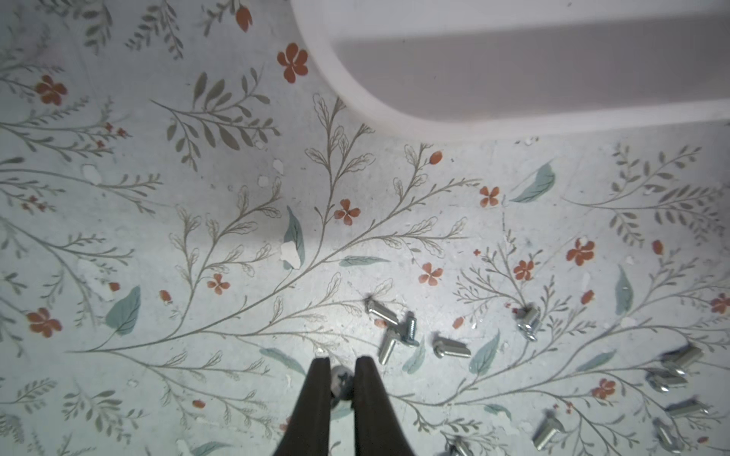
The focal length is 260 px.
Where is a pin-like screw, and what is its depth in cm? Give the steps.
Location: (447, 347)
Edges: (433, 348), (467, 348)
Span in the image = 467 − 433 = 34 px
Real span ≈ 2.2 cm
Distance = focal length × real span ÷ span in the image = 260 × 2.2 ÷ 34 = 16.8 cm
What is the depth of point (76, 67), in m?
0.133
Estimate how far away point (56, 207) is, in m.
0.146
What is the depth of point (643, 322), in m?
0.160
